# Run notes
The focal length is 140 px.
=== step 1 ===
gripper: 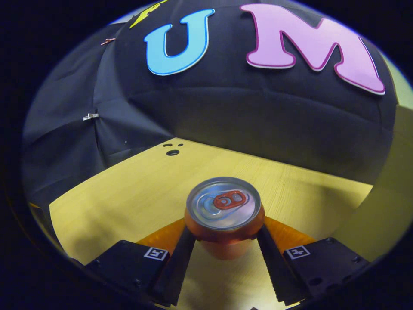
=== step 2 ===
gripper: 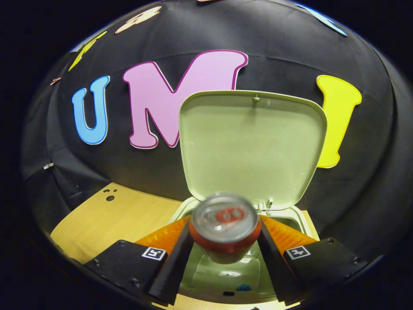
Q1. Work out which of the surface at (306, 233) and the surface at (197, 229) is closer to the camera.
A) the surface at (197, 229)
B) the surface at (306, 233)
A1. A

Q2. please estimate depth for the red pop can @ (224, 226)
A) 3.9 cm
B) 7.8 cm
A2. B

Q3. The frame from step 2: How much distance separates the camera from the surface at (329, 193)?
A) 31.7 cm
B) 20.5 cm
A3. A

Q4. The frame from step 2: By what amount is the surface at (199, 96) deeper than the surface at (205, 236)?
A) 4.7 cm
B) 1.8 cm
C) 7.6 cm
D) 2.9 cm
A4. C

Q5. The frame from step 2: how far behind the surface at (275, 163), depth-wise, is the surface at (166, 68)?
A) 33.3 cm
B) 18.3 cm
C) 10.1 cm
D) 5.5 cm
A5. C

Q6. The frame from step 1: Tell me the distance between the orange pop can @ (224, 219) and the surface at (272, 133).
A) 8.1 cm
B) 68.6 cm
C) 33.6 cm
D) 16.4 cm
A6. C

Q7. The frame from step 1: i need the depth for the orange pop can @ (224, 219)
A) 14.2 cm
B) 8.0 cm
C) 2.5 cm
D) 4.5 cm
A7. B

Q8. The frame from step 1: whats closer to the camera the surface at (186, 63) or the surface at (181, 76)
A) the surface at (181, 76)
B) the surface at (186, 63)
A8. B

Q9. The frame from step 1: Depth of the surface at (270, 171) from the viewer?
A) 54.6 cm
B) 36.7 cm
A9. B

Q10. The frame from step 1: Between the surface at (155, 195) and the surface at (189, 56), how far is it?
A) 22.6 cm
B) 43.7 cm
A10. B

